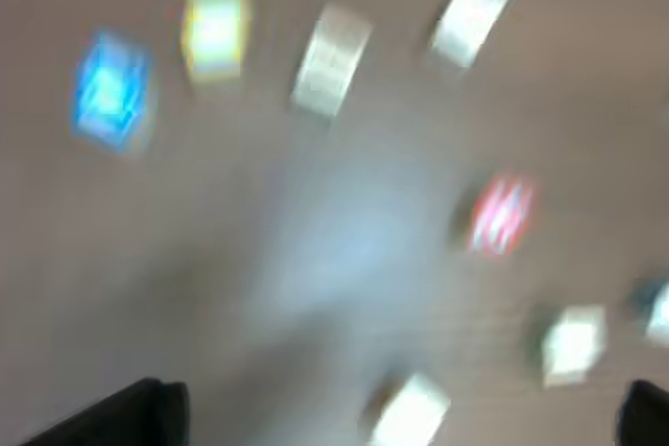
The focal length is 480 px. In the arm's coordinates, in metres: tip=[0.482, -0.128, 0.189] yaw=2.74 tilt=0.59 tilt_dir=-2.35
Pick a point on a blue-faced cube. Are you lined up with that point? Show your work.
Blue-faced cube: pixel (114, 66)
Going straight down, the gripper lands at: (299, 320)
Offset right in the picture ≈ -0.101 m
Offset up in the picture ≈ 0.132 m
Picture right, in the arm's axes = (cos(yaw), sin(yaw)) = (cos(2.74), sin(2.74)) = (-0.920, 0.391)
Picture up, in the arm's axes = (-sin(yaw), cos(yaw)) = (-0.391, -0.920)
Move = offset right × picture right + offset up × picture up = -0.101 × (-0.920, 0.391) + 0.132 × (-0.391, -0.920) = (0.041, -0.161) m
New position = tip + move = (0.482, -0.128) + (0.041, -0.161) = (0.523, -0.289) m
Length of the move = √(0.041² + (-0.161)²) = 0.166 m
Lined up (within 0.02 m)? 0.166 ≥ 0.02, so no
